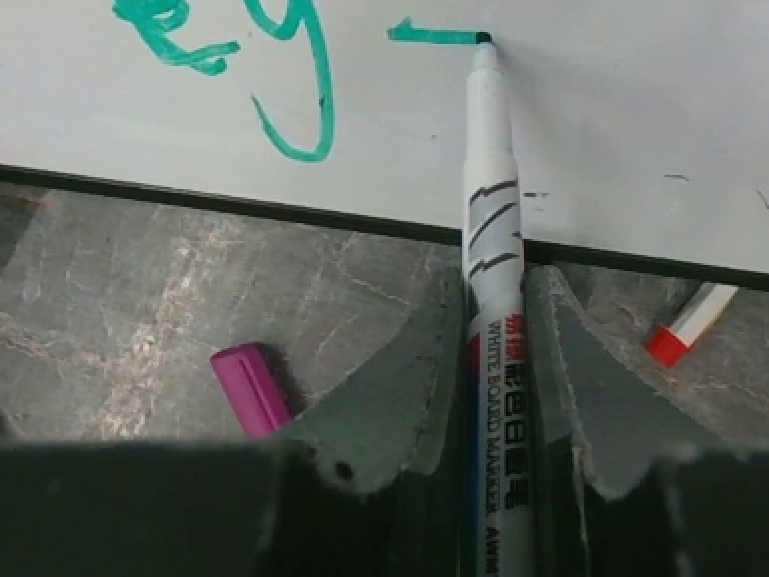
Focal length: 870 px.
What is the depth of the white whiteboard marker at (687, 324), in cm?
22.8
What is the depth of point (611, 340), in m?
0.234
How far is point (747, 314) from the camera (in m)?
0.236
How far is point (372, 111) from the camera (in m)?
0.192
